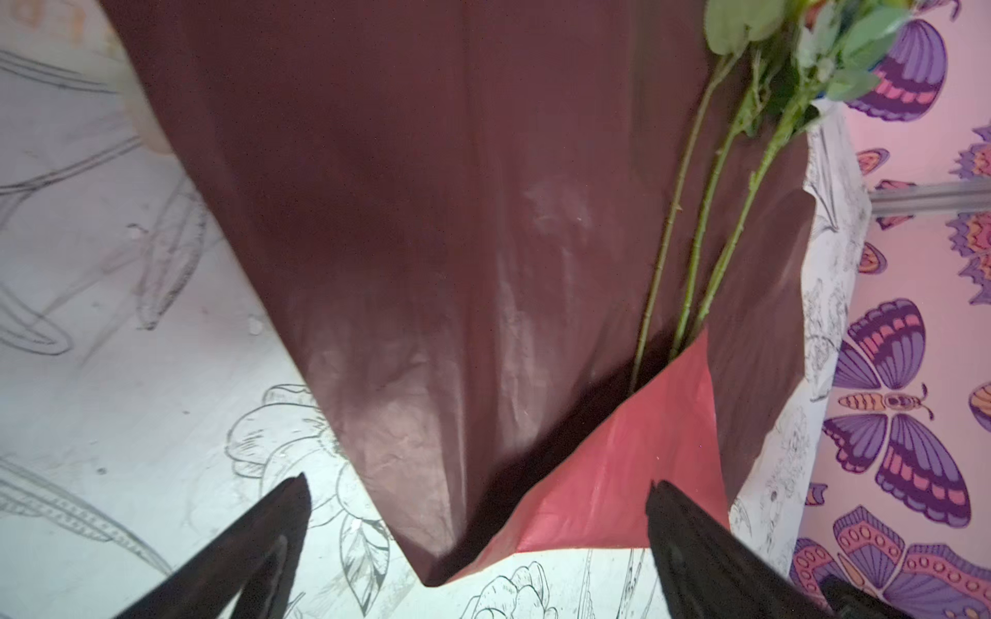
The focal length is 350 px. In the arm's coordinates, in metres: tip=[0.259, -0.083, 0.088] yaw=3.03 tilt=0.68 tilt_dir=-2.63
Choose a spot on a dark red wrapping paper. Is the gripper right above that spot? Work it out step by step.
Dark red wrapping paper: pixel (428, 156)
Spot straight below the gripper: (376, 406)
Offset right in the image ≈ 0.027 m
Offset up in the image ≈ 0.109 m
Image right, in the arm's axes = (cos(yaw), sin(yaw)) = (cos(3.03), sin(3.03)) = (-0.994, 0.111)
Image up, in the arm's axes = (-sin(yaw), cos(yaw)) = (-0.111, -0.994)
Move = offset right * image right + offset up * image up = 0.027 * (-0.994, 0.111) + 0.109 * (-0.111, -0.994) = (-0.039, -0.105) m
Goal = tip + move = (0.259, -0.083) + (-0.039, -0.105) = (0.220, -0.188) m
Length of the move = sqrt((-0.039)^2 + (-0.105)^2) = 0.112 m
Lined up (within 0.02 m)? 0.112 >= 0.02, so no
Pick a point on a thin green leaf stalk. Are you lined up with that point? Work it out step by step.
Thin green leaf stalk: pixel (728, 61)
Spot straight below the gripper: (376, 406)
Offset right in the image ≈ 0.303 m
Offset up in the image ≈ 0.223 m
Image right, in the arm's axes = (cos(yaw), sin(yaw)) = (cos(3.03), sin(3.03)) = (-0.994, 0.111)
Image up, in the arm's axes = (-sin(yaw), cos(yaw)) = (-0.111, -0.994)
Move = offset right * image right + offset up * image up = 0.303 * (-0.994, 0.111) + 0.223 * (-0.111, -0.994) = (-0.326, -0.188) m
Goal = tip + move = (0.259, -0.083) + (-0.326, -0.188) = (-0.067, -0.271) m
Length of the move = sqrt((-0.326)^2 + (-0.188)^2) = 0.376 m
Lined up (within 0.02 m)? 0.376 >= 0.02, so no
